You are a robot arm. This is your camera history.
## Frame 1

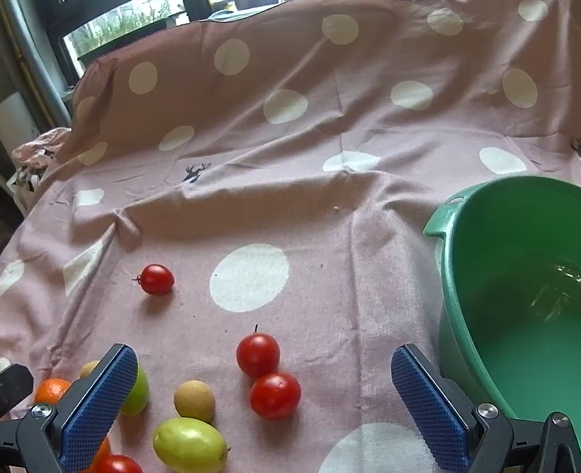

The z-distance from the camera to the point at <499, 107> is 0.365 meters.
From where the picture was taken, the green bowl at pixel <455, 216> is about 0.153 meters away.
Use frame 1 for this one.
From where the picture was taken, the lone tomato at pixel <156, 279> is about 0.241 meters away.
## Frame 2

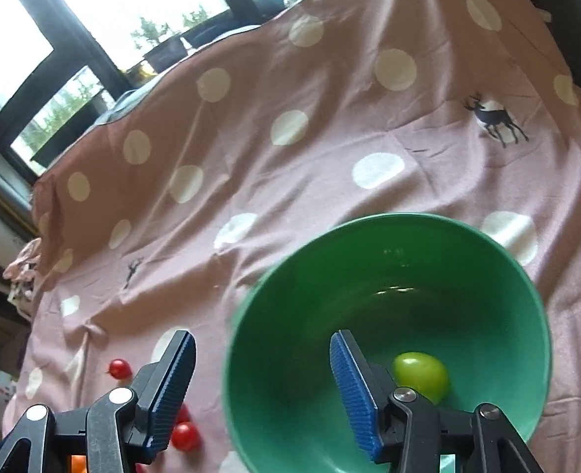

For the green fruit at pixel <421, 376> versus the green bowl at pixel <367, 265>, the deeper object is the green bowl.
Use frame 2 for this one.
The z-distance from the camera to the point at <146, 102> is 0.522 meters.
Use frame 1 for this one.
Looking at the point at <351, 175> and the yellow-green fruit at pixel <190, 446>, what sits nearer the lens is the yellow-green fruit at pixel <190, 446>.
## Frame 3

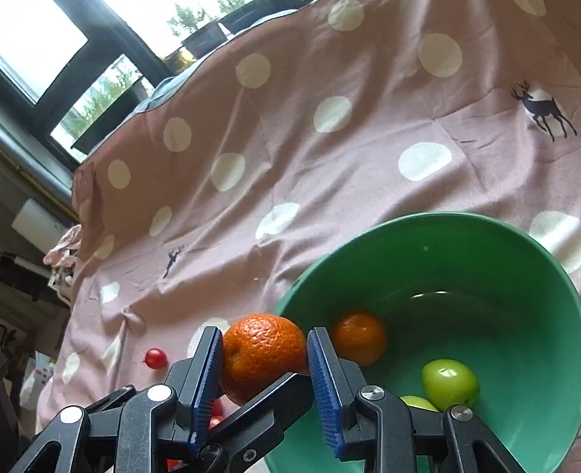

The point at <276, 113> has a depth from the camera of 0.486 meters.
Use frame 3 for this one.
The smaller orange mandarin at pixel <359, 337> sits 0.208 meters from the camera.
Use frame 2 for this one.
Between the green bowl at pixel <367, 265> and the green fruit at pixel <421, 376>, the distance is 0.098 meters.
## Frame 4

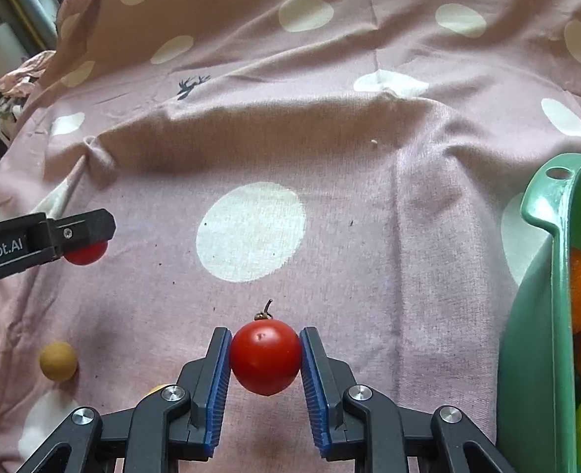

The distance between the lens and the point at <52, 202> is 0.189 meters.
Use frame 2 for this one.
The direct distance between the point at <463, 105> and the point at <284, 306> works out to 0.373 meters.
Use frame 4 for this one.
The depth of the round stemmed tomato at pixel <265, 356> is 0.102 meters.
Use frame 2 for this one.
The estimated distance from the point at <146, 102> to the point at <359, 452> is 0.644 meters.
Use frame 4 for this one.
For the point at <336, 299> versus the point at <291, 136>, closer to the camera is the point at <336, 299>.
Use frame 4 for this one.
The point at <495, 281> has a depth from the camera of 0.116 meters.
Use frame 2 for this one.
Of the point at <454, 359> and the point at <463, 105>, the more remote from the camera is the point at <463, 105>.
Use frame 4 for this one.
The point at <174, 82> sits 0.302 meters from the camera.
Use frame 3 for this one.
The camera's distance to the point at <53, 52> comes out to 0.842 meters.
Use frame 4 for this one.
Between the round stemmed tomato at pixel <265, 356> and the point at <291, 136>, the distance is 0.146 meters.
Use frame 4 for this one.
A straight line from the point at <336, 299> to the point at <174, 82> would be 0.303 meters long.
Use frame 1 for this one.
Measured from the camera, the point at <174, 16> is 0.923 meters away.
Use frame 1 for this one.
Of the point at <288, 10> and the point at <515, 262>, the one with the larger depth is the point at <288, 10>.
